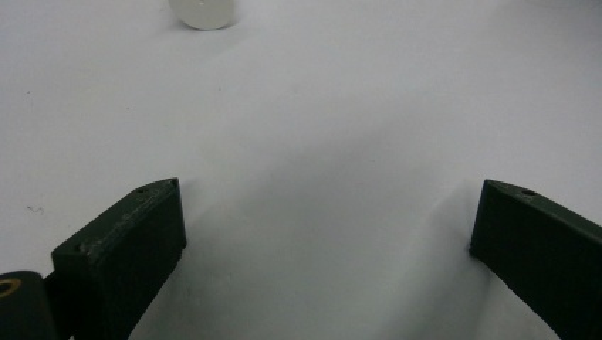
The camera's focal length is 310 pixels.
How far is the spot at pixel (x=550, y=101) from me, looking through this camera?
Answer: That's 12.6 centimeters.
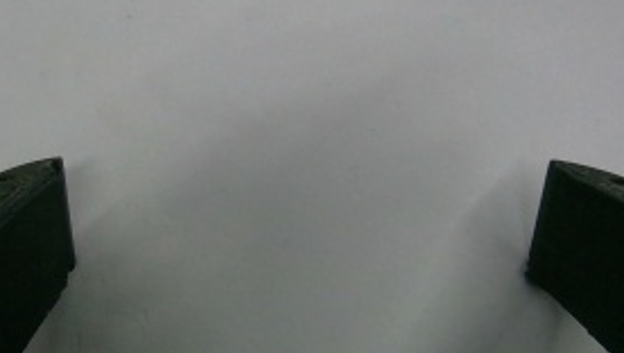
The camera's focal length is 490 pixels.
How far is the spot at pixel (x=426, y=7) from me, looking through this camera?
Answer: That's 13.3 centimeters.
